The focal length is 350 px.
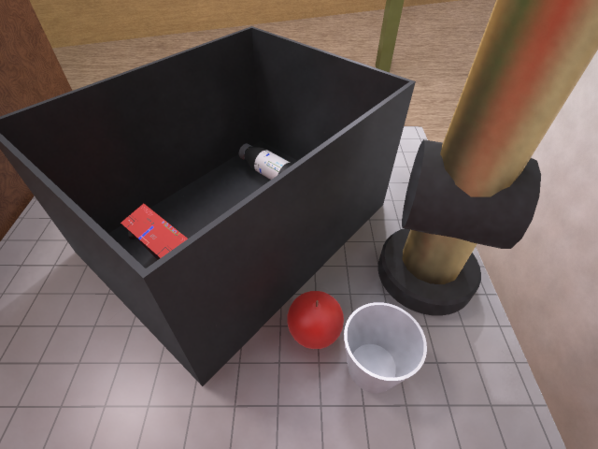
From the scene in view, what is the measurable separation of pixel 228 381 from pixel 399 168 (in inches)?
19.16

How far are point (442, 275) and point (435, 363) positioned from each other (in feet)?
0.35

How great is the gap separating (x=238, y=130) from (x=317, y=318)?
16.46 inches

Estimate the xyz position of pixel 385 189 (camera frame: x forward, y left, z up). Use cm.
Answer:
(58.1, -14.3, 5.8)

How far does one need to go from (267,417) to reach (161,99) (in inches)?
17.60

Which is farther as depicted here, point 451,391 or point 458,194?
point 451,391

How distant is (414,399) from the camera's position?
398 millimetres

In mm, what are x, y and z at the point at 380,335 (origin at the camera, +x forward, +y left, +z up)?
(425, -99, -134)

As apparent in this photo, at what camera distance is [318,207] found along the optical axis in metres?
0.41

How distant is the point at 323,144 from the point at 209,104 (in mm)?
314

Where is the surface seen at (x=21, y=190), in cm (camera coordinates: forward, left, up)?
(59.9, 47.2, 5.8)

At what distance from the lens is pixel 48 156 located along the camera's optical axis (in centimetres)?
43.4

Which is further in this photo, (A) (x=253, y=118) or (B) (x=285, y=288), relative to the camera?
(A) (x=253, y=118)

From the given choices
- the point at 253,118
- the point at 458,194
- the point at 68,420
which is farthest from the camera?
the point at 253,118

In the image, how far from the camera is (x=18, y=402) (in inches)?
15.38

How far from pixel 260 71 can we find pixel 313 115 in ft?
0.42

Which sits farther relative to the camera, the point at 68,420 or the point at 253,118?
the point at 253,118

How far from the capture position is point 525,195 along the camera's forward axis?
34.0 centimetres

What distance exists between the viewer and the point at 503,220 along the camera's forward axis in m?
0.35

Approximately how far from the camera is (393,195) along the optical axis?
63.0 cm

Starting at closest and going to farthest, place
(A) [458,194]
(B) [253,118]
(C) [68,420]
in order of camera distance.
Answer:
(A) [458,194] < (C) [68,420] < (B) [253,118]

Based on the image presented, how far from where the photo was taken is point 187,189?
63.0cm

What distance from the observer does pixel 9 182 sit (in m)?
0.57
